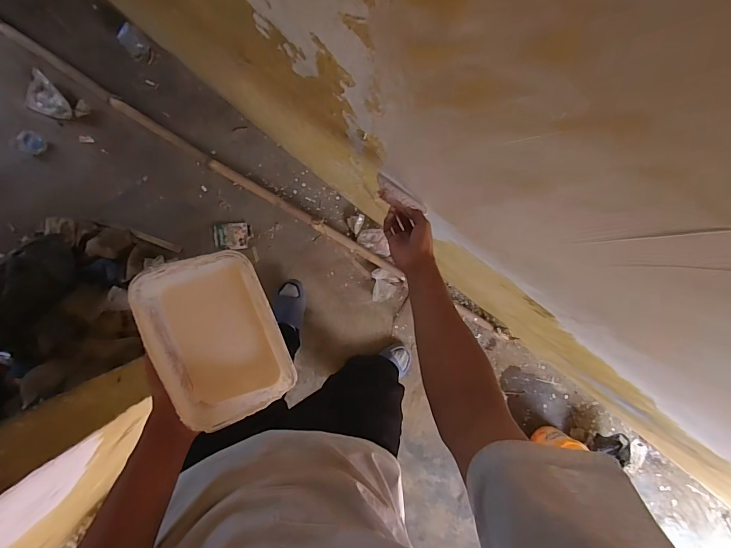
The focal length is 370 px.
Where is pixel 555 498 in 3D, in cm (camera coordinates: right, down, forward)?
(13.2, 15.5, 25.8)

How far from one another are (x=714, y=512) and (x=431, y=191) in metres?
1.791

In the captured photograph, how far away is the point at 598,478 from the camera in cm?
28.4

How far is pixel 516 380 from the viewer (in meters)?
1.376

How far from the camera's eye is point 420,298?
22.15 inches

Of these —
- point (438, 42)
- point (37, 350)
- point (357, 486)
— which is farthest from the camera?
point (37, 350)

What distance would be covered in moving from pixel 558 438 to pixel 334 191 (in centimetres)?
117.3

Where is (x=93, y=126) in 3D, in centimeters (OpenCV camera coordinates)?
(-93.4, -50.7, 127.7)

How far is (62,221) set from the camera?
1.211 meters

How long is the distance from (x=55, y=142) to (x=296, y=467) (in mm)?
1451

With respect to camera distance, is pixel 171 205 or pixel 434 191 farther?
pixel 171 205

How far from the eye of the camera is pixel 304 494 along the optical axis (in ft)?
1.272

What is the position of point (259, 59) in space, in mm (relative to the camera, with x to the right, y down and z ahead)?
(-189, -383, 665)

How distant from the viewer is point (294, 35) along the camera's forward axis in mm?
491

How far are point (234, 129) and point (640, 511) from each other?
143.6 centimetres

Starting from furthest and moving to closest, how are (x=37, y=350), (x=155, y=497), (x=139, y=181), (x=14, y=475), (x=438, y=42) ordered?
(x=139, y=181)
(x=37, y=350)
(x=14, y=475)
(x=155, y=497)
(x=438, y=42)

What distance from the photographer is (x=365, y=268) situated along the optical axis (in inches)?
53.18

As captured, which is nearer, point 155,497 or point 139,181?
point 155,497

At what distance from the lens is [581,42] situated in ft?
0.773

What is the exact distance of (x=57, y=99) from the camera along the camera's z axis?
1236 mm

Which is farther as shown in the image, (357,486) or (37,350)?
(37,350)

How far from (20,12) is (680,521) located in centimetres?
293.7

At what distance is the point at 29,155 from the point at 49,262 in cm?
43.6
